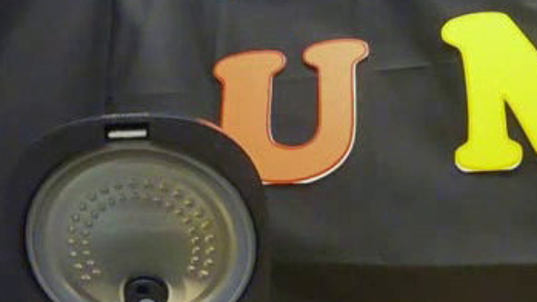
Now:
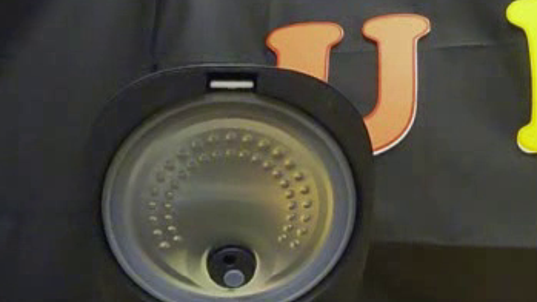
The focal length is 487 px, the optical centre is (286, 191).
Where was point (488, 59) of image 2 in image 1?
[425, 79]
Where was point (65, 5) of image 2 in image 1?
[21, 40]
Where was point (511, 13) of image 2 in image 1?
[446, 32]
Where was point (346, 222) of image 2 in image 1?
[248, 255]
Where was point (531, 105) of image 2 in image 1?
[467, 124]
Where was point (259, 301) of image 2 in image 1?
out of view
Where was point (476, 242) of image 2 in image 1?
[417, 261]
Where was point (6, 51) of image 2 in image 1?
out of view
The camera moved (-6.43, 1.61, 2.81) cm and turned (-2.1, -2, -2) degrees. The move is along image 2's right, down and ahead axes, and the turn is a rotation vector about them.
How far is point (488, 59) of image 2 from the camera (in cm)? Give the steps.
Match in image 1: (425, 79)
Lens distortion: too large to triangulate
Depth ~ 70.0 cm
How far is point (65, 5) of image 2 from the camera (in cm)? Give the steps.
Match in image 1: (21, 40)
Lens distortion: too large to triangulate
Depth ~ 85.2 cm
